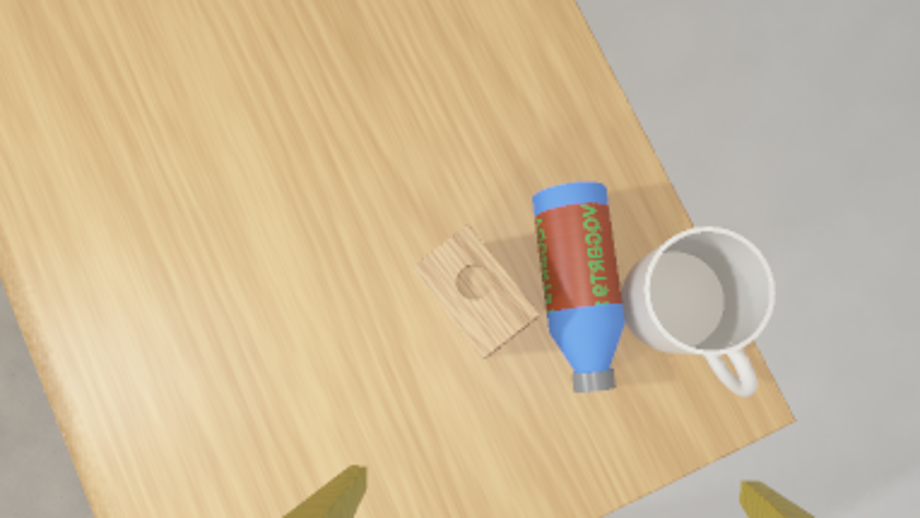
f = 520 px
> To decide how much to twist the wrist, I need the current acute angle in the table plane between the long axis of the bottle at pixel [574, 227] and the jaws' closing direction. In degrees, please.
approx. 81 degrees
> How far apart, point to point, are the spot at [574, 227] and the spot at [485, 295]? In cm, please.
approx. 8 cm
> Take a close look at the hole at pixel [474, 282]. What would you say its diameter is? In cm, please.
approx. 2 cm
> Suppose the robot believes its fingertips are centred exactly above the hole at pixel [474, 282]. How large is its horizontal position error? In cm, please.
approx. 8 cm
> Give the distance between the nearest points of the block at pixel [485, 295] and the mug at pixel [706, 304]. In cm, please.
approx. 7 cm
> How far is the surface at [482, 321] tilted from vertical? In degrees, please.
approx. 90 degrees
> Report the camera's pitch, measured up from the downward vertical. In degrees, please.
approx. 11 degrees
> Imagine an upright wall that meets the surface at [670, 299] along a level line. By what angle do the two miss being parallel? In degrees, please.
approx. 90 degrees
